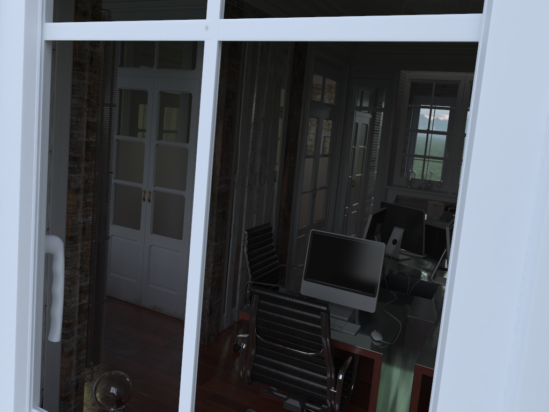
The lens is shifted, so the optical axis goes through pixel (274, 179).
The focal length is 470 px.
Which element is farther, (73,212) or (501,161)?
(73,212)

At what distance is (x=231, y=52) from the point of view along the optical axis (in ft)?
12.0

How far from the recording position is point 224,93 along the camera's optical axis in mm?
3671

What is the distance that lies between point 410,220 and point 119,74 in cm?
303

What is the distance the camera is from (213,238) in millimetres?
3806

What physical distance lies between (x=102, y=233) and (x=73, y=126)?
0.66 m

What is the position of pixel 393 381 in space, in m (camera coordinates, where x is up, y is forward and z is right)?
(-1.21, 2.85, 0.71)

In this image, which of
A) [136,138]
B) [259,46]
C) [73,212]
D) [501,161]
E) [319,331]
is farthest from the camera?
[136,138]

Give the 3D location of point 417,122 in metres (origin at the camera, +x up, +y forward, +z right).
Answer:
(0.74, 6.17, 1.87)

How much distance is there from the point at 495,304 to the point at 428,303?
3.09 m

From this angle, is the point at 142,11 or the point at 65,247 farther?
the point at 142,11

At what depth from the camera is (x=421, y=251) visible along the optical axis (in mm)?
4275

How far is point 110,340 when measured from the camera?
3858mm

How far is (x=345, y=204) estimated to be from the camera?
6332 mm

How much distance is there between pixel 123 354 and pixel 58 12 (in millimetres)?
2521

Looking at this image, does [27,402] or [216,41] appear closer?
[216,41]

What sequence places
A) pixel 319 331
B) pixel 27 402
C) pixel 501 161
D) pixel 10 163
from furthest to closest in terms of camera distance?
pixel 319 331, pixel 27 402, pixel 10 163, pixel 501 161

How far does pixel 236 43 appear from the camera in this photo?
12.2 ft

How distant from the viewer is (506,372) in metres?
0.38

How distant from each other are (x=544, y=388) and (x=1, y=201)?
26.2 inches

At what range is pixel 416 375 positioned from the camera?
7.80ft

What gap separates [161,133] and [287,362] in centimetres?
255

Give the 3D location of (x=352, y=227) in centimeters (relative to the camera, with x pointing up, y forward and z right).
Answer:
(-75, 741, 122)
